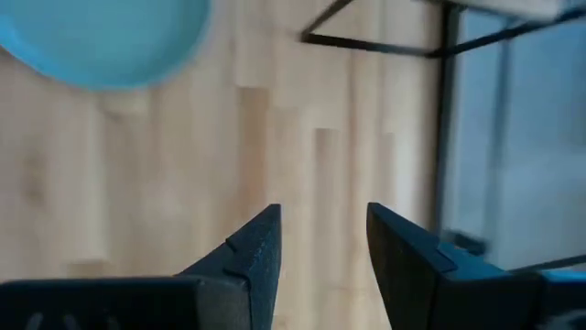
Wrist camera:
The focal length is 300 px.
Operator: Is the pale blue-green plate at pixel (101,44) less than 30 in from where the fingers end?
Robot: Yes
